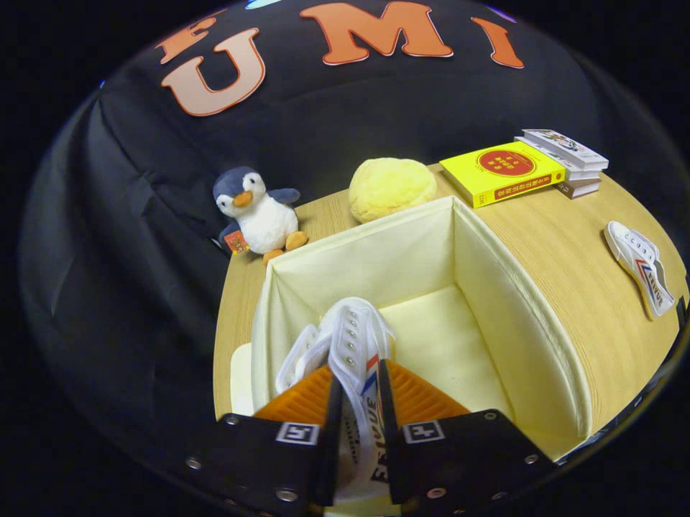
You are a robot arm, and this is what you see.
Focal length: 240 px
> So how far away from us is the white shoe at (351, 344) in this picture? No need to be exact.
14 centimeters
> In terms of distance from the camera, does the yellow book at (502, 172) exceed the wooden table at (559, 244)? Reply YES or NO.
YES
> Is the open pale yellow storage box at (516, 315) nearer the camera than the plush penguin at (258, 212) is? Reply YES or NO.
YES
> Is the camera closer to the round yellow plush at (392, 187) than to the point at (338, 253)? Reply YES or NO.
NO
